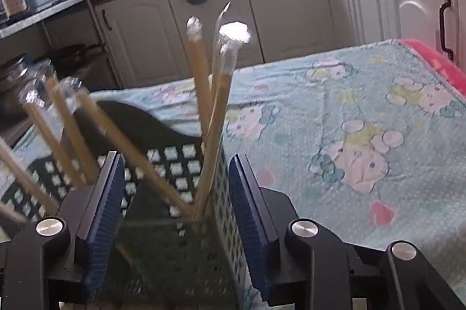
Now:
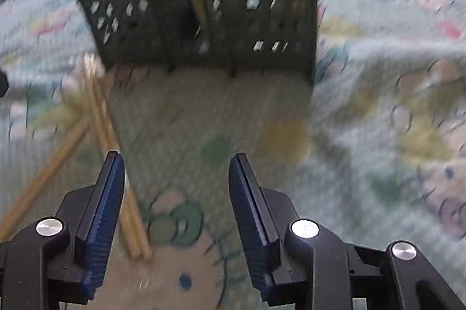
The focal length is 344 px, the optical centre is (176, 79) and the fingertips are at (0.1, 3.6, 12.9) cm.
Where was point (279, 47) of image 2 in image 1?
[206, 293]
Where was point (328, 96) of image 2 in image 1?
out of view
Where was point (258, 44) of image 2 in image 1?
[188, 291]
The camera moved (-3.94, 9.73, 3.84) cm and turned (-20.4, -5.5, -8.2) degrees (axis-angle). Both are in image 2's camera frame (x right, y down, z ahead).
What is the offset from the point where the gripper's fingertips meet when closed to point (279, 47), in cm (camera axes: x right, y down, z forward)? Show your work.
In image 1: (206, 293)
Lens distortion: too large to triangulate
Depth ~ 21.8 cm
Right of the camera ~ 6.8 cm
Down from the camera ~ -2.1 cm
Offset = (right, down, depth) - fingertips = (6.8, -2.1, 21.8) - (0.1, 3.6, 12.9) = (6.7, -5.7, 8.9) cm
Between the fingers? no
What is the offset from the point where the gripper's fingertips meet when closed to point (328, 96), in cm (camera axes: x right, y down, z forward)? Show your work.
In image 1: out of view, so can't triangulate
Depth ~ 20.3 cm
Right of the camera ~ 9.7 cm
Down from the camera ~ 1.1 cm
Offset = (right, down, depth) - fingertips = (9.7, 1.1, 20.3) - (0.1, 3.6, 12.9) = (9.6, -2.5, 7.4) cm
Between the fingers? no
